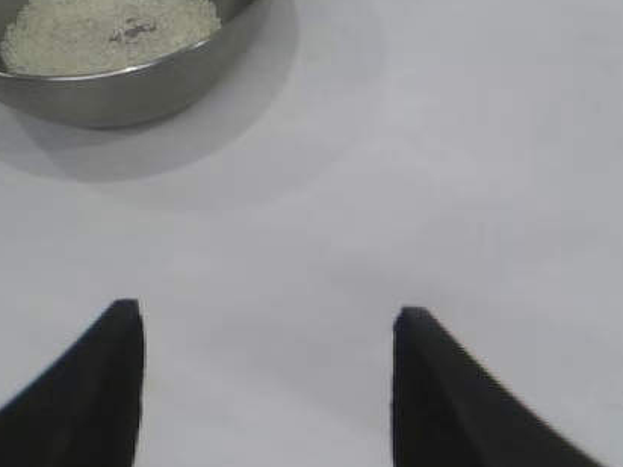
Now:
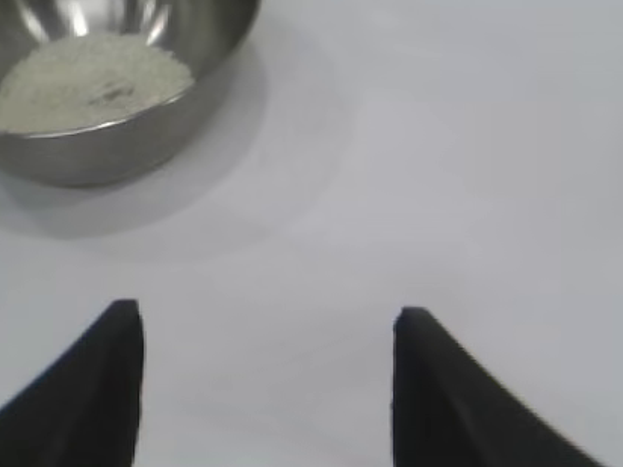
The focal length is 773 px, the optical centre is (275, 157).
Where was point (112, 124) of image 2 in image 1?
[134, 69]
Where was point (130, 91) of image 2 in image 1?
[154, 27]
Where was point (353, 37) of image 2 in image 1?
out of view
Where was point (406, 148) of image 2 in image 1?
[443, 95]
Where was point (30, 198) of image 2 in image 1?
[50, 140]
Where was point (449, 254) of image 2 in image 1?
[487, 209]
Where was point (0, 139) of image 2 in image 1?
[17, 81]
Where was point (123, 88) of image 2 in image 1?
[146, 24]
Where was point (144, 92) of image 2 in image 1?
[168, 30]
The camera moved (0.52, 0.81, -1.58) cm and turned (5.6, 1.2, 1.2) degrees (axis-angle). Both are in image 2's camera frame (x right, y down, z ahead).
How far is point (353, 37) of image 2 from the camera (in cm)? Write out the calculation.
Match in image 1: out of view, so can't triangulate
Estimated depth ≈ 38.6 cm
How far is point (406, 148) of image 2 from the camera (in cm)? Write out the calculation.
Match in image 1: (443, 95)
Lens distortion: small
With the camera's turn undone = (443, 95) rotated by (-5.6, -1.2, -1.2) degrees = (425, 167)
Shift in x = 425 - 406 = 19 px
Pixels from centre = 425 - 275 = 150 px
Depth = (focal length · move right - pixels from centre · move ahead) / shift = (773 · 0.52 - 150 · (-1.58)) / 19 = (401.96 - (-237)) / 19 = 638.96 / 19 = 33.6 cm
